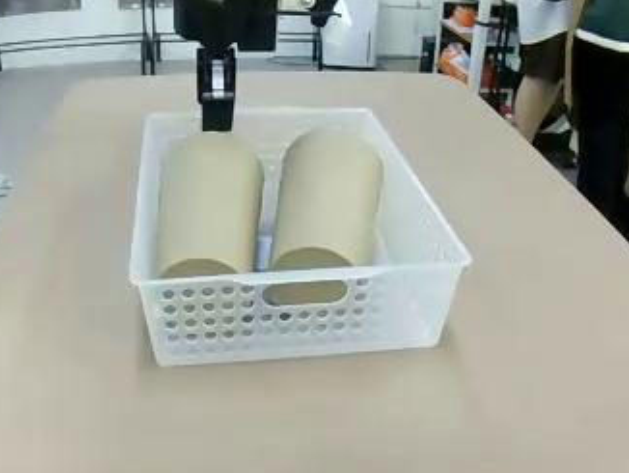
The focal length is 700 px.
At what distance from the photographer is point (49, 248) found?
1.869 ft

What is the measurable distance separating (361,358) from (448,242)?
0.10m

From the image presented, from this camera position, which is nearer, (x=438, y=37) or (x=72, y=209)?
(x=72, y=209)

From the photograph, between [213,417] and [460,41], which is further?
[460,41]

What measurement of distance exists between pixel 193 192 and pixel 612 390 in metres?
0.32

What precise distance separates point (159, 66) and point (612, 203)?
2.76 meters

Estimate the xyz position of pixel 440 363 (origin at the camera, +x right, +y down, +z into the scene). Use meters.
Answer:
(0.085, 0.084, 0.456)

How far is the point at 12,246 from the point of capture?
571mm

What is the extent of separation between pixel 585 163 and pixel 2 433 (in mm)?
1942

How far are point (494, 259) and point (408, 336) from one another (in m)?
0.15

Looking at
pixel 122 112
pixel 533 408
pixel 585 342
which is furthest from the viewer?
pixel 122 112

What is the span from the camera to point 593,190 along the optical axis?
2.02 m

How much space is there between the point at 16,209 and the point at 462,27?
2758mm

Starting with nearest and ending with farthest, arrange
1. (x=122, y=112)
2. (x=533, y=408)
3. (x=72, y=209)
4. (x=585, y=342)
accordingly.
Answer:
(x=533, y=408) < (x=585, y=342) < (x=72, y=209) < (x=122, y=112)

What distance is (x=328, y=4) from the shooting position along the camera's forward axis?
56.7 cm

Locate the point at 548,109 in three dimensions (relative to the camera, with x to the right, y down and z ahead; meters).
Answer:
(0.804, -0.447, 2.300)

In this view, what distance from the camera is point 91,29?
3903 mm

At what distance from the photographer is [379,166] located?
55.4 centimetres

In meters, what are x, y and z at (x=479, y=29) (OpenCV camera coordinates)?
(0.695, -0.879, 2.829)

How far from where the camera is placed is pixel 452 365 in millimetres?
457

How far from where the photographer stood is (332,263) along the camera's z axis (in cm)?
45.2

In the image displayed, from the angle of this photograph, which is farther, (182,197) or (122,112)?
(122,112)

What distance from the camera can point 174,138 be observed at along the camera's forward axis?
63.9 cm
